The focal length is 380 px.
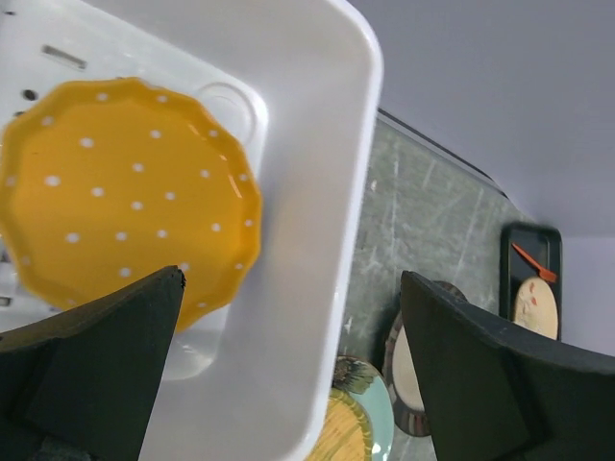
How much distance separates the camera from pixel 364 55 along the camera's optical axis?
0.304 meters

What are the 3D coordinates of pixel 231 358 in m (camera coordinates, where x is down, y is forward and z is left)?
(0.119, 0.354, 0.071)

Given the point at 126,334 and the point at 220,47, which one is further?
the point at 220,47

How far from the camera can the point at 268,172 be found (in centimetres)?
39.1

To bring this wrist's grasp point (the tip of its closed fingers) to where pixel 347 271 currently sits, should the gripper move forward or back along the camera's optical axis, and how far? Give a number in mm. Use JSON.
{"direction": "forward", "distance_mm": 132}

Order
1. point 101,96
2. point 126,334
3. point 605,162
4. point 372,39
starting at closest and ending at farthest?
point 126,334, point 101,96, point 372,39, point 605,162

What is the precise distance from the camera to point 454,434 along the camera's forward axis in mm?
95

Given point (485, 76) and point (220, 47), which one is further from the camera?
point (485, 76)

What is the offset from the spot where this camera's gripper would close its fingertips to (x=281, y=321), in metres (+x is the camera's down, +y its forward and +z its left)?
(0.056, 0.164, 0.015)

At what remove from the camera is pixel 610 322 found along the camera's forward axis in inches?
31.31

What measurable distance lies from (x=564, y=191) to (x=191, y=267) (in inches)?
27.18

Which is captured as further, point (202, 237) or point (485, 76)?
point (485, 76)

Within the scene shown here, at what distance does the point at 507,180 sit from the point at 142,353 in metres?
0.737

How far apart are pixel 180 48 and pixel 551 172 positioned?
0.609 meters

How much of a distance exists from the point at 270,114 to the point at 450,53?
21.0 cm

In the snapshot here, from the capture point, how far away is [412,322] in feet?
0.430

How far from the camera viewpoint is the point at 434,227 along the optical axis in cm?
61.7

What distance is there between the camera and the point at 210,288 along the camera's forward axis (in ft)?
1.034

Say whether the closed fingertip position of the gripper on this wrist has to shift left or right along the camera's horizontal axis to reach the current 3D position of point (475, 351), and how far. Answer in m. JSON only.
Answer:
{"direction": "right", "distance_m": 0.044}

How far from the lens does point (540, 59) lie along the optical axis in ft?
1.279

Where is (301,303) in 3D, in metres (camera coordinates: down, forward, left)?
(0.056, 0.299, 0.004)

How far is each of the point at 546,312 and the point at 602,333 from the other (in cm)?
12.5

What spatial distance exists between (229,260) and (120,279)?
9.1 centimetres

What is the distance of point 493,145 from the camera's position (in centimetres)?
59.8

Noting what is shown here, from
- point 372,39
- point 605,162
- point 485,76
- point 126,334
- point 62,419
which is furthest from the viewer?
point 605,162

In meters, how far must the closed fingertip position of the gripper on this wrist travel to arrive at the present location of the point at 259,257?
0.218

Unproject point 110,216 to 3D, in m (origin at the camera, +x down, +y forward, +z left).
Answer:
(-0.012, 0.274, 0.144)
